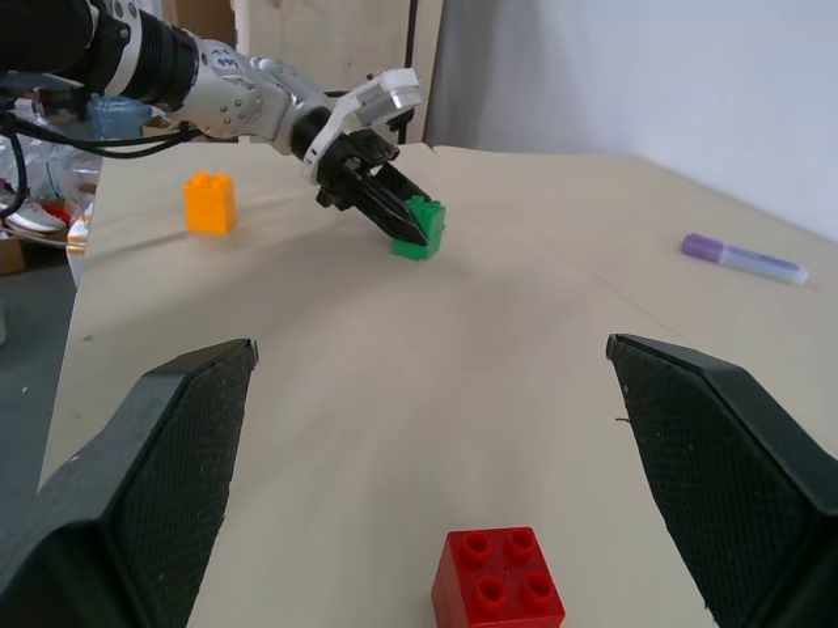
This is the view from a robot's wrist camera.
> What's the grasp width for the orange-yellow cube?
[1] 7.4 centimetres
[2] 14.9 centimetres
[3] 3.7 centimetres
[3] 3.7 centimetres
